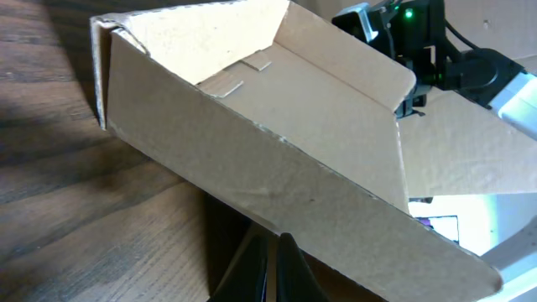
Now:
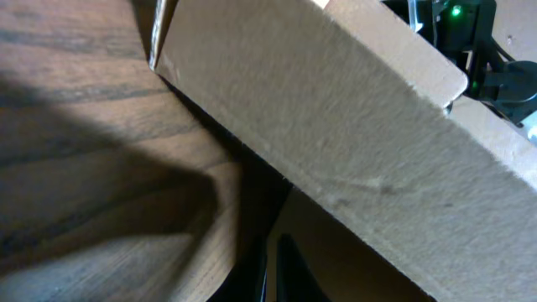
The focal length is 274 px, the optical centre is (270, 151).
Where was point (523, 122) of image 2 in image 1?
[490, 104]
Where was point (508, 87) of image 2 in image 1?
[467, 75]
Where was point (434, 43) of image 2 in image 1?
[390, 46]
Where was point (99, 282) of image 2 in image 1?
[81, 275]
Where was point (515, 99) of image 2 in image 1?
[477, 84]
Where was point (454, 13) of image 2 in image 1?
[407, 16]
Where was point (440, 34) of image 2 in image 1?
[398, 36]
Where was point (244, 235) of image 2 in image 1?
[214, 239]
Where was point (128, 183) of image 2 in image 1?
[98, 205]
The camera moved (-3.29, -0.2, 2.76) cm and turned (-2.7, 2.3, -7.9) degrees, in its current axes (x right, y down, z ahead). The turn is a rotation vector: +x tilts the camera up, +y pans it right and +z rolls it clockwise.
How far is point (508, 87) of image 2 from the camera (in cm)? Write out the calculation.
In image 1: (467, 75)
Lens distortion: small
Without the rotation = (467, 75) rotated by (2.7, -2.3, 7.9) degrees = (462, 90)
Parallax in x = 462 − 508 = -46 px
Pixels from centre = 462 − 270 = 192 px
Depth = (focal length × move right − pixels from centre × move ahead) ÷ parallax = (274 × (-3.29) − 192 × 2.76) ÷ (-46) = (-901.46 − 529.92) ÷ (-46) = -1431.38 ÷ (-46) = 31.1 cm
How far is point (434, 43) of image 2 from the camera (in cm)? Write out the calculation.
In image 1: (390, 46)
Lens distortion: small
Without the rotation = (390, 46) rotated by (2.7, -2.3, 7.9) degrees = (393, 50)
Parallax in x = 393 − 434 = -41 px
Pixels from centre = 393 − 270 = 123 px
Depth = (focal length × move right − pixels from centre × move ahead) ÷ parallax = (274 × (-3.29) − 123 × 2.76) ÷ (-41) = (-901.46 − 339.48) ÷ (-41) = -1240.94 ÷ (-41) = 30.3 cm
